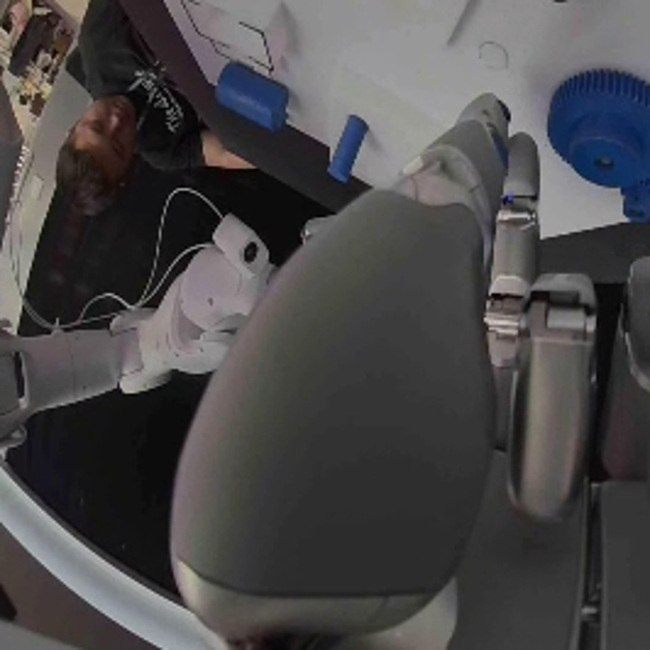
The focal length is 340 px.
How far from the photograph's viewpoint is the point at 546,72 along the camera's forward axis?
9.9 centimetres

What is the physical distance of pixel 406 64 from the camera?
0.145 meters

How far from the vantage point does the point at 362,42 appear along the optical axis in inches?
5.86

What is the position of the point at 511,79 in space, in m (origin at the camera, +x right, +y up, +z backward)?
(0.080, 0.087, -0.115)

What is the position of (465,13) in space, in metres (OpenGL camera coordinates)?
(0.051, 0.098, -0.098)

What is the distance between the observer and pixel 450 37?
11.2 cm

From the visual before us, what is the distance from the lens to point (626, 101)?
2.94 inches

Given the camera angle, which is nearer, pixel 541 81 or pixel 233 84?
pixel 541 81

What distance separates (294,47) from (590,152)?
185 mm

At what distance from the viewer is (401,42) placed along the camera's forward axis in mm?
132

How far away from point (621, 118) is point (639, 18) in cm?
3.6

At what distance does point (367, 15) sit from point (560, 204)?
0.175 meters

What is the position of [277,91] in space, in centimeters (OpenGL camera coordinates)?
(-4.6, 15.1, -25.1)

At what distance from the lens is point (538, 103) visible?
118 mm

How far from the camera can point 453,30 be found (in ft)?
0.347

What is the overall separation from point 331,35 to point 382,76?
0.117 ft

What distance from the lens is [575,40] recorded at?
7.7cm

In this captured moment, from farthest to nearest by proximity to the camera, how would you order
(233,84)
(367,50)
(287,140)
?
(287,140) → (233,84) → (367,50)

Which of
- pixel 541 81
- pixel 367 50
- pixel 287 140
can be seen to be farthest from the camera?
pixel 287 140

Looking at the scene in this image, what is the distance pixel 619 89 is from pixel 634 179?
1.52 inches

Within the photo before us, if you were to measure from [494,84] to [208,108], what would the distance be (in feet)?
1.501
